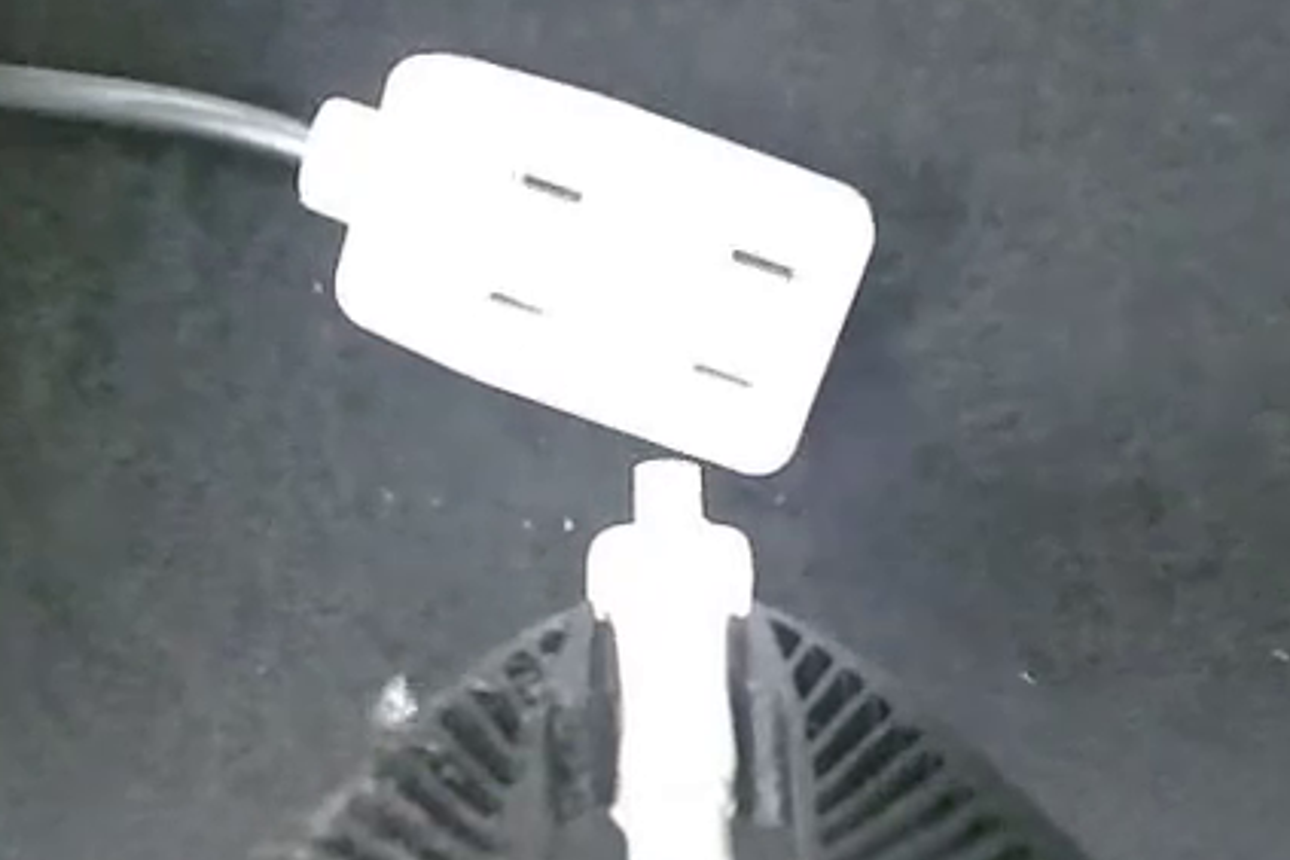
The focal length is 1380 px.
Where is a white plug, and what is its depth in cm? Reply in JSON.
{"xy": [614, 263], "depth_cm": 13.5}
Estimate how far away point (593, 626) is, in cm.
12.3
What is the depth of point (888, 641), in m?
0.171
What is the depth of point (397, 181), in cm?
13.4
